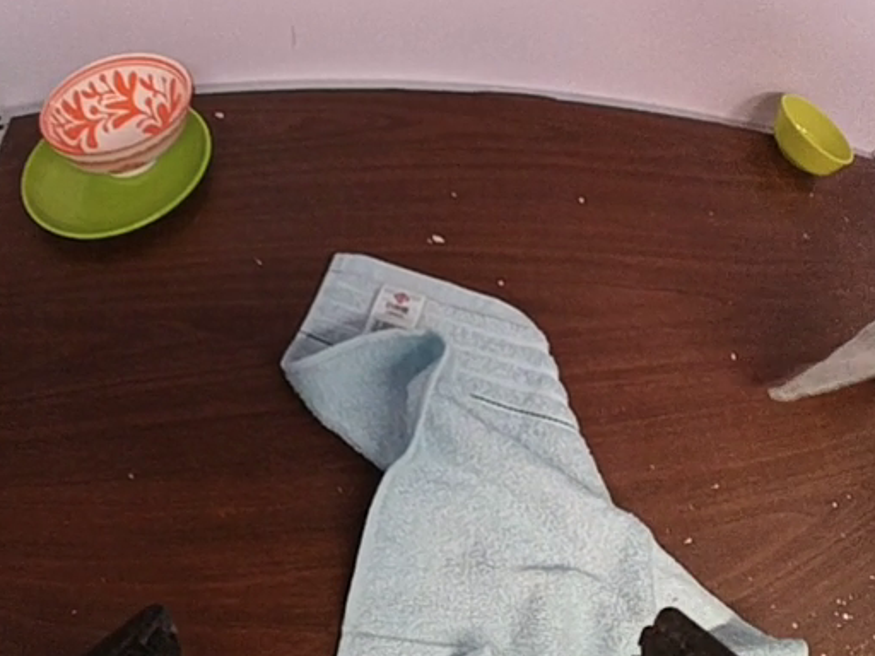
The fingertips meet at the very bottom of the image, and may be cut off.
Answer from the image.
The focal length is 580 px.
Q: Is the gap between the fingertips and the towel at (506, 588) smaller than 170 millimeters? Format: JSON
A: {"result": false}
